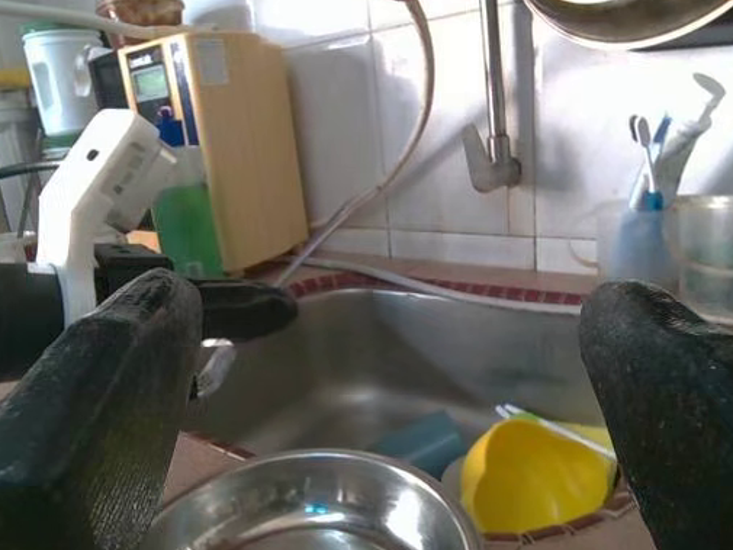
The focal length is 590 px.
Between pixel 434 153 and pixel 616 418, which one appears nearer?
pixel 616 418

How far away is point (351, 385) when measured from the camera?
0.692 meters

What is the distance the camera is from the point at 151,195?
24.3 centimetres

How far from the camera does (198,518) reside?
10.36 inches

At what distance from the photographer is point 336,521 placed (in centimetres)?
27.0

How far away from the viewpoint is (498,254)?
0.667 meters

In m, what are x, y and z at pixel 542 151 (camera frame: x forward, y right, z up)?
(0.607, 0.181, 0.128)

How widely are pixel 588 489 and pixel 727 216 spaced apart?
226 millimetres

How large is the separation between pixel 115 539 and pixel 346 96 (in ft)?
2.330

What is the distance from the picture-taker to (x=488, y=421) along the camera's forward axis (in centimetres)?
60.6

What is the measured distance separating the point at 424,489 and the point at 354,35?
58.5 centimetres

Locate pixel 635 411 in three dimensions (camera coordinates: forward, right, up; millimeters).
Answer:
(84, 38, -19)

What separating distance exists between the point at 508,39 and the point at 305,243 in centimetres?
36.5

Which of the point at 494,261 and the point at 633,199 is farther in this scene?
the point at 494,261

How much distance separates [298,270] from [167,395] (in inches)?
25.69

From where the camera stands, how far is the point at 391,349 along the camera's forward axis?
674mm

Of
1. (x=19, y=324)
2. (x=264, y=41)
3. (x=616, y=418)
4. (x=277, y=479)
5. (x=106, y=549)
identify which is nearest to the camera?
(x=106, y=549)

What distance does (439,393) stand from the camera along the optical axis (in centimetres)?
64.9

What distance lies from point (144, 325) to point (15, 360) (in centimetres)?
16.9

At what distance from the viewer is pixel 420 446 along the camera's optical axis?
510 millimetres

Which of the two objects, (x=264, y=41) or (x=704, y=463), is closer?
(x=704, y=463)

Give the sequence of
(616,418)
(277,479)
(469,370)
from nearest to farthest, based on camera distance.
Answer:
1. (616,418)
2. (277,479)
3. (469,370)

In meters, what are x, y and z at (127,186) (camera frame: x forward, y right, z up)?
(0.227, -0.095, 0.035)
